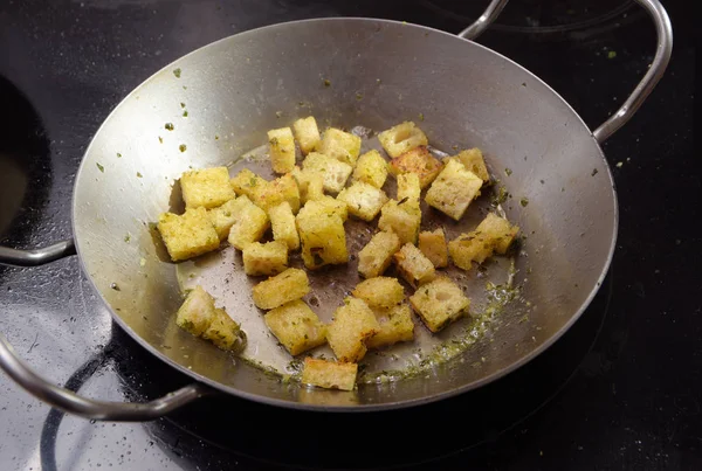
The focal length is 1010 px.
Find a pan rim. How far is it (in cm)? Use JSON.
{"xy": [371, 404], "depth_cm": 51.7}
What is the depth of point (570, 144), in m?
0.644
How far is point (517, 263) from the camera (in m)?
0.638
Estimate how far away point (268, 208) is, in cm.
64.6
